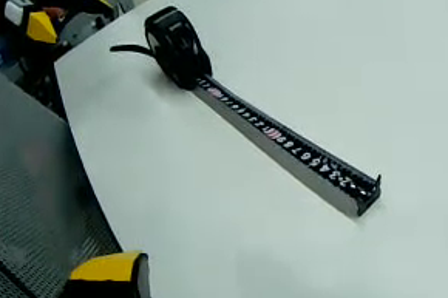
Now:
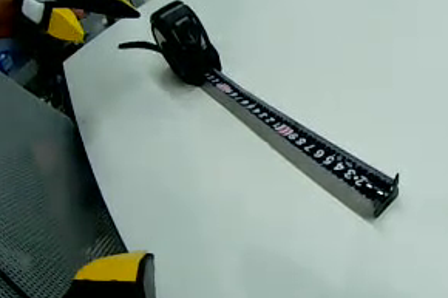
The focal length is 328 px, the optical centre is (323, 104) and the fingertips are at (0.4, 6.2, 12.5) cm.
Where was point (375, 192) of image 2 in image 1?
[358, 192]
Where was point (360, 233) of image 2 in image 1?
[345, 233]
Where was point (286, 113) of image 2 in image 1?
[274, 117]
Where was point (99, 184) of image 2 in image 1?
[91, 183]
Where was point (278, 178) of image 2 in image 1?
[266, 179]
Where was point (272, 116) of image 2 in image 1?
[261, 120]
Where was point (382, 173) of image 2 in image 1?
[365, 174]
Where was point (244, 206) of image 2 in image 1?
[234, 205]
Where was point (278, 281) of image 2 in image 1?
[267, 278]
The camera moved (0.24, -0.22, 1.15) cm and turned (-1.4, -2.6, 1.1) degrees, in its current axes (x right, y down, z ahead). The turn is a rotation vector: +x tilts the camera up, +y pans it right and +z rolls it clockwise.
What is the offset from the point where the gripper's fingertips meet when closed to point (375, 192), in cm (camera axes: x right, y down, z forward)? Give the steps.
In image 1: (358, 192)
Lens distortion: small
Corrected for the turn = (358, 192) rotated by (1.4, 2.6, -1.1) degrees = (374, 183)
Disparity in y = 183 - 192 = -9 px, too small to triangulate
Depth by eye ≈ 20.2 cm
Right of the camera ≈ 3.3 cm
Down from the camera ≈ 5.6 cm
Offset = (right, down, depth) - fingertips = (3.3, 5.6, 20.2) - (0.4, 6.2, 12.5) = (2.9, -0.6, 7.7) cm
Between the fingers? no
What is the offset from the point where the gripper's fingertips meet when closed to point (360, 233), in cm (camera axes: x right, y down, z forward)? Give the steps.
In image 1: (345, 233)
Lens distortion: small
Corrected for the turn = (345, 233) rotated by (1.4, 2.6, -1.1) degrees = (362, 224)
Disparity in y = 224 - 233 = -9 px, too small to triangulate
Depth by eye ≈ 19.7 cm
Right of the camera ≈ 2.4 cm
Down from the camera ≈ 8.3 cm
Offset = (right, down, depth) - fingertips = (2.4, 8.3, 19.7) - (0.4, 6.2, 12.5) = (2.0, 2.1, 7.2) cm
Between the fingers? no
